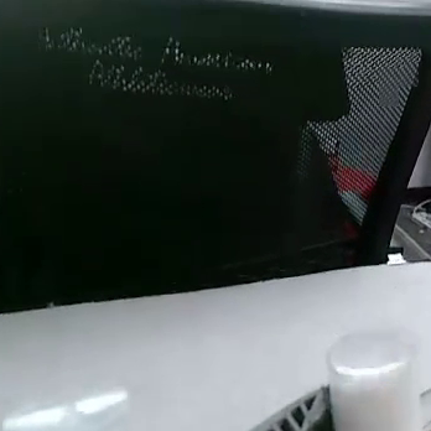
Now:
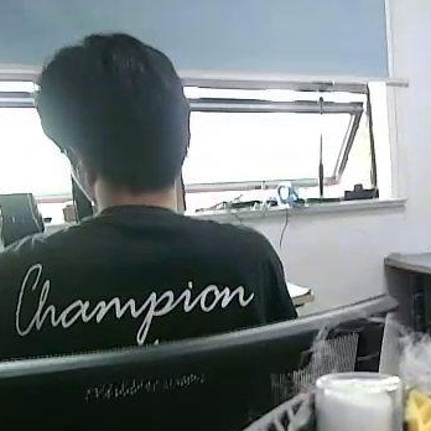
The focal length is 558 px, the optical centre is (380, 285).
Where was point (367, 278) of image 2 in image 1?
hidden
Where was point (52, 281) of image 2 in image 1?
out of view
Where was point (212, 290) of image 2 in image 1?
out of view
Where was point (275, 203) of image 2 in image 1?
out of view
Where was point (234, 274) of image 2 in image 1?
out of view
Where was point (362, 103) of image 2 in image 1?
out of view
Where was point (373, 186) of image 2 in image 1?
out of view
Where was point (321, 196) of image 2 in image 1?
out of view
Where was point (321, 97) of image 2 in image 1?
out of view
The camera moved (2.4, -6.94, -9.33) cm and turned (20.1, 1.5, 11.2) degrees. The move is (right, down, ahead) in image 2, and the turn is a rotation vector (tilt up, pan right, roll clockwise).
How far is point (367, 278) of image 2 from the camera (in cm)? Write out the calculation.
Match in image 1: hidden, so can't triangulate
Estimated depth ~ 225.6 cm
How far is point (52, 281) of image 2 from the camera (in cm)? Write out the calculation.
Match in image 1: out of view, so can't triangulate
Estimated depth ~ 69.5 cm
